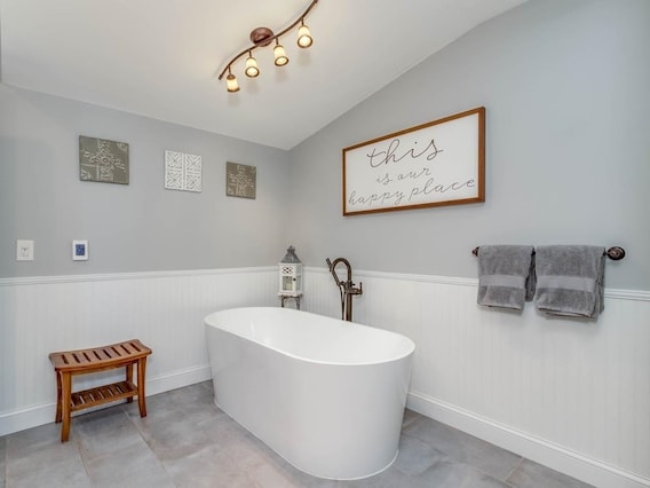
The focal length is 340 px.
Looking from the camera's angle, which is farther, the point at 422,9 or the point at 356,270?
the point at 356,270

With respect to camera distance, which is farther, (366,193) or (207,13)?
(366,193)

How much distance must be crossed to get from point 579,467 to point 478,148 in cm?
173

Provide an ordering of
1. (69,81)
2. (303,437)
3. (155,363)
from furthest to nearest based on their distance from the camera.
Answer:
(155,363)
(69,81)
(303,437)

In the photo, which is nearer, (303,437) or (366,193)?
(303,437)

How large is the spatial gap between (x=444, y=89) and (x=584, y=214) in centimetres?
111

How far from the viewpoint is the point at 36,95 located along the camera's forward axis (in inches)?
79.2

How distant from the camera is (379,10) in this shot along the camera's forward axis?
6.21ft

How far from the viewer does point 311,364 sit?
63.1 inches

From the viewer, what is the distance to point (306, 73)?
2.32 m

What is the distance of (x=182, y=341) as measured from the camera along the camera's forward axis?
266 cm

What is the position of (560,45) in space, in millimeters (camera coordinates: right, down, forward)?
(1197, -1015, 1770)

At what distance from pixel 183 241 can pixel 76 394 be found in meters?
1.22

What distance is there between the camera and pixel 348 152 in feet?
9.08

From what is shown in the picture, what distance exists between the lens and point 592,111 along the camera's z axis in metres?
1.68

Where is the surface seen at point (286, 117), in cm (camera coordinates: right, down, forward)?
(-33, -106, 280)

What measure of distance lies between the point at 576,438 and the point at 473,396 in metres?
0.50

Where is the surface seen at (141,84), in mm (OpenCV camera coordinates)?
(-1214, -1053, 2164)

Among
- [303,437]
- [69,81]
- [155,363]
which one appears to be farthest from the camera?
[155,363]

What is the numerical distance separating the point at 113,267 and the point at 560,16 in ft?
10.0

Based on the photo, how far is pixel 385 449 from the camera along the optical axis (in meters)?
1.71

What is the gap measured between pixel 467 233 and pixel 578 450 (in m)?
1.22

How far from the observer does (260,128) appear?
290 cm
